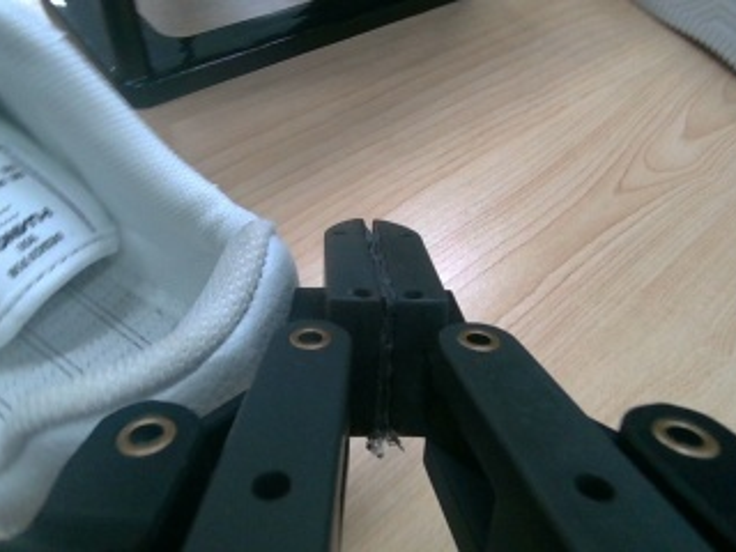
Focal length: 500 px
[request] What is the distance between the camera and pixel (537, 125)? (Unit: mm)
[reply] 275 mm.
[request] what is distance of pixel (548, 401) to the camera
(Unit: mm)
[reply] 65 mm.
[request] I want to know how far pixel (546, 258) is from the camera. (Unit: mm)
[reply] 221 mm.
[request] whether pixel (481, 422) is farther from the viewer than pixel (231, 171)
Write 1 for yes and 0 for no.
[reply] 0
